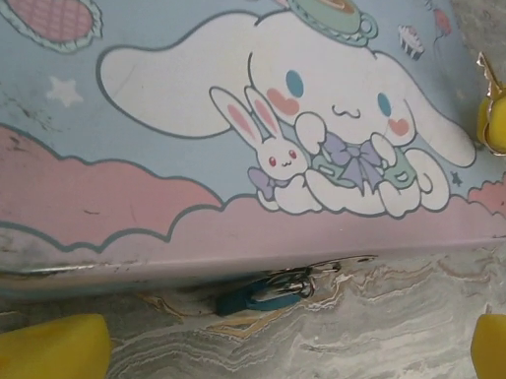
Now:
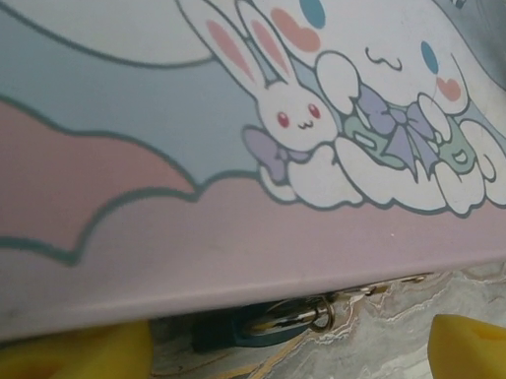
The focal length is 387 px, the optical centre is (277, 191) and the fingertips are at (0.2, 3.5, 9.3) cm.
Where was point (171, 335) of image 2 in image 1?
[194, 288]
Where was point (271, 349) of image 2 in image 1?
[269, 311]
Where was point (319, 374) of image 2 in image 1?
[306, 333]
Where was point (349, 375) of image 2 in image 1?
[332, 337]
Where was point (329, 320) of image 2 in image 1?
[311, 290]
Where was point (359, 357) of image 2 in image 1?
[341, 325]
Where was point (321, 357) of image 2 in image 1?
[309, 321]
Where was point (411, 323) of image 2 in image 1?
[390, 305]
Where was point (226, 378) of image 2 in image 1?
[233, 324]
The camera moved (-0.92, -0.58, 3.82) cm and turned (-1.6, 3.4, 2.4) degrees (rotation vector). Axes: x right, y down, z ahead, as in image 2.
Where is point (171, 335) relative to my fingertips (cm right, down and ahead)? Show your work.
Same point in image 1: (194, 288)
Lens distortion: small
Without the rotation = (194, 288) rotated by (1.6, -3.4, -2.4) degrees = (174, 282)
Disparity in y = 282 − 335 = -53 px
Pixels from centre = 282 − 191 = 91 px
Depth = (focal length × move down − pixels from centre × move ahead) ÷ disparity = (387 × (-0.58) − 91 × 3.82) ÷ (-53) = (-224.46 − 347.62) ÷ (-53) = -572.08 ÷ (-53) = 10.8 cm
Right of the camera = (x − centre x) × depth ÷ focal length = (171 − 277) × 10.8 ÷ 387 = -3.0 cm
Down from the camera = (y − centre y) × depth ÷ focal length = (335 − 191) × 10.8 ÷ 387 = 4.0 cm
Offset = (right, down, depth) − fingertips = (-3.0, 4.0, 10.8) − (0.2, 3.5, 9.3) = (-3.2, 0.5, 1.5) cm
Would closing now pinch that exact spot? maybe
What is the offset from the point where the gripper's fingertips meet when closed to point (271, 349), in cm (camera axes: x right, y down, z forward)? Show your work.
Same point in image 1: (269, 311)
Lens distortion: small
Without the rotation = (269, 311) rotated by (1.6, -3.4, -2.4) degrees = (251, 300)
Disparity in y = 300 − 349 = -49 px
Pixels from centre = 300 − 191 = 109 px
Depth = (focal length × move down − pixels from centre × move ahead) ÷ disparity = (387 × (-0.58) − 109 × 3.82) ÷ (-49) = (-224.46 − 416.38) ÷ (-49) = -640.84 ÷ (-49) = 13.1 cm
Right of the camera = (x − centre x) × depth ÷ focal length = (271 − 277) × 13.1 ÷ 387 = -0.2 cm
Down from the camera = (y − centre y) × depth ÷ focal length = (349 − 191) × 13.1 ÷ 387 = 5.3 cm
Offset = (right, down, depth) − fingertips = (-0.2, 5.3, 13.1) − (0.2, 3.5, 9.3) = (-0.4, 1.8, 3.8) cm
Would closing now pinch that exact spot? no
